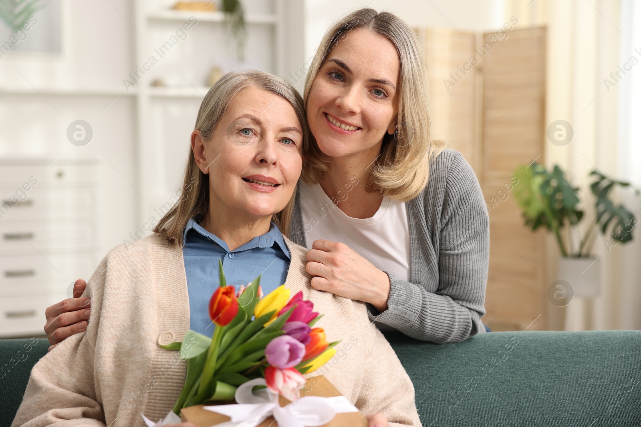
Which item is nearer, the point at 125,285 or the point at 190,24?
the point at 125,285

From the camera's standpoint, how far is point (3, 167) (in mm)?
3525

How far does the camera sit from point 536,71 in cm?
401

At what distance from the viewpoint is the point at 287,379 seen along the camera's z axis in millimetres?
870

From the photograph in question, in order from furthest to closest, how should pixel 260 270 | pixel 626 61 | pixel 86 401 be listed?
pixel 626 61 > pixel 260 270 > pixel 86 401

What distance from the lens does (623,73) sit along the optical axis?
3.76 meters

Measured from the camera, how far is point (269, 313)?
96 cm

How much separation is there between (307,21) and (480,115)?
4.90 ft

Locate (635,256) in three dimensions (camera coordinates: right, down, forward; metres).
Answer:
(2.10, 0.29, 3.71)

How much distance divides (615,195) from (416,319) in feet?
9.73

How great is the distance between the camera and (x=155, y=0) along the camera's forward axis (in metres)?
4.44

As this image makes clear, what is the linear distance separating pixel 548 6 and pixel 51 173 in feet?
12.5

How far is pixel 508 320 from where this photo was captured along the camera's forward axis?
14.0 ft

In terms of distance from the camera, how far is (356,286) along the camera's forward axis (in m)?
1.40

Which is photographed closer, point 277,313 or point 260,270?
point 277,313

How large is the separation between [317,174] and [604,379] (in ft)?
3.31

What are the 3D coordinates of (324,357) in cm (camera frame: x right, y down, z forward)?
(1, 25, 97)

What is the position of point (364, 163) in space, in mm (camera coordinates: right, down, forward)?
(133, -151, 1664)

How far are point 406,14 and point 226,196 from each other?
350 centimetres

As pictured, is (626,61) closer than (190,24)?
Yes

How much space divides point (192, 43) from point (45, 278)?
7.08ft

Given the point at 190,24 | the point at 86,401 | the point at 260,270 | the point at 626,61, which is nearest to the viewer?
the point at 86,401

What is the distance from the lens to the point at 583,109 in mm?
4027
